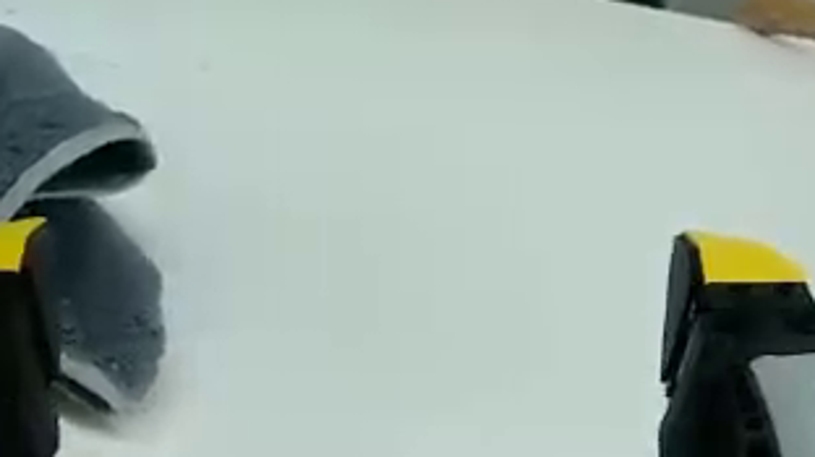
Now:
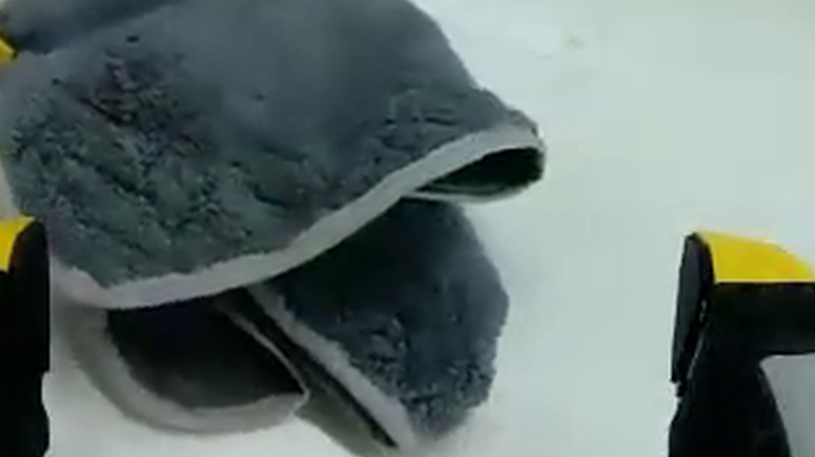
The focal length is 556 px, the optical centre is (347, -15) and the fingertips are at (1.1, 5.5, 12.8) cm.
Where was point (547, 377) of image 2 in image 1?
[222, 338]
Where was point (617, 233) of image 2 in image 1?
[250, 215]
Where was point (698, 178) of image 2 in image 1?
[335, 163]
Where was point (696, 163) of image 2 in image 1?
[332, 150]
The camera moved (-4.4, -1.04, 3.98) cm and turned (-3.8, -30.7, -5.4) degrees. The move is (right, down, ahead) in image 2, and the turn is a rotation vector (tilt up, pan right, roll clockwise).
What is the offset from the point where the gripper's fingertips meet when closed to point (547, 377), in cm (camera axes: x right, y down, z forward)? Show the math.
Same point in image 1: (222, 338)
Lens distortion: too large to triangulate
Estimated depth ≈ 13.9 cm
Right of the camera ≈ 6.5 cm
Down from the camera ≈ 12.8 cm
From the fingertips = (right, down, depth) - fingertips = (6.5, 12.8, 13.9) - (1.1, 5.5, 12.8) = (5.4, 7.3, 1.1) cm
Is that point where the fingertips would close? no
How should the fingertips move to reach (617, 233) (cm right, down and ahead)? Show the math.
Same point in image 1: (250, 215)
Lens distortion: too large to triangulate
Estimated depth ≈ 20.4 cm
Right of the camera ≈ 11.8 cm
Down from the camera ≈ 10.8 cm
From the fingertips = (right, down, depth) - fingertips = (11.8, 10.8, 20.4) - (1.1, 5.5, 12.8) = (10.7, 5.3, 7.6) cm
Is that point where the fingertips would close? no
